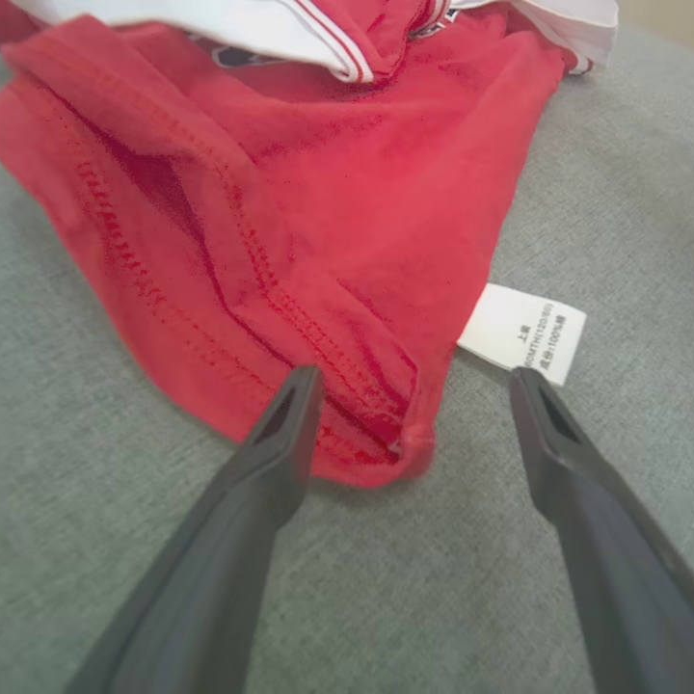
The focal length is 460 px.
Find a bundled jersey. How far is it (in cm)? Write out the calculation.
Location: (177, 155)
Endpoints: (0, 92), (487, 267)
Span in pixels = √((487 - 0)² + (267 - 92)²) = 517 px
Physical span ≈ 13.5 cm
Depth = focal length × physical span / span in pixels = 460 × 13.5 / 517 = 12.0 cm
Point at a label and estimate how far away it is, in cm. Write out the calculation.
Location: (524, 329)
Endpoints: (471, 315), (576, 349)
Span in pixels = √((576 - 471)² + (349 - 315)²) = 110 px
Physical span ≈ 3.1 cm
Depth = focal length × physical span / span in pixels = 460 × 3.1 / 110 = 13.0 cm
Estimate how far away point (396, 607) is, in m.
0.095
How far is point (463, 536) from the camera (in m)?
0.107
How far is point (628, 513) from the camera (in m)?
0.069
